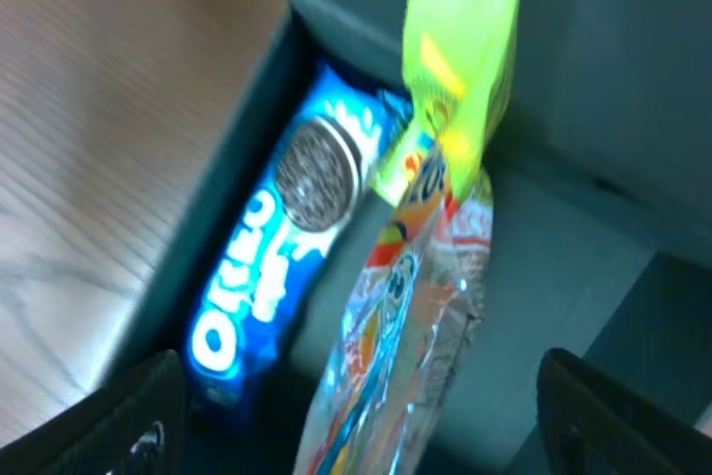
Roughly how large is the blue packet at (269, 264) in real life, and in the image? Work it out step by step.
Real size ≈ 15.3 cm
Opposite edges: (200, 392), (364, 93)
Size in pixels = √((364 - 200)² + (392 - 93)²) = 341 px
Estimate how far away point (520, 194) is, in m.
0.230
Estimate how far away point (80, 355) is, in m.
0.255
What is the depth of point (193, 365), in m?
0.211
